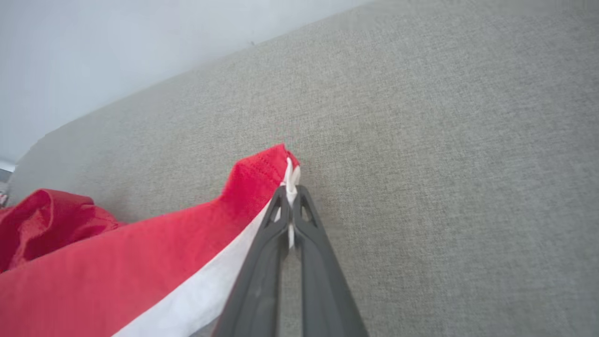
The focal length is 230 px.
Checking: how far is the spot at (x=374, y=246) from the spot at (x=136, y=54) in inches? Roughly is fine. 21 inches
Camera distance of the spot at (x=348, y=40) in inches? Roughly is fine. 8 inches
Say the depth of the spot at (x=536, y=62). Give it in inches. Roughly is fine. 5 inches
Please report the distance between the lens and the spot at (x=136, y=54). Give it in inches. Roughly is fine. 17 inches
